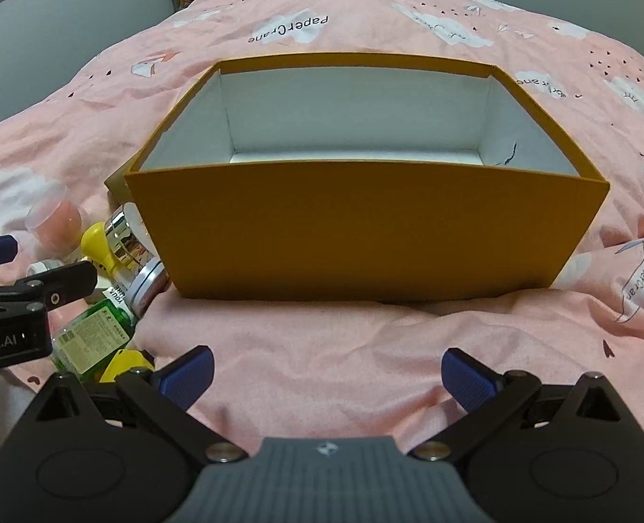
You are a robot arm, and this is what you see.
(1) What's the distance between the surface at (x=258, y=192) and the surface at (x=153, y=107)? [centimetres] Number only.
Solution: 34.9
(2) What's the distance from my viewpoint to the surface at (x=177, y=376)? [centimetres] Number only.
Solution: 9.9
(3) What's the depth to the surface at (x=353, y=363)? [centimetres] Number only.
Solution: 19.1
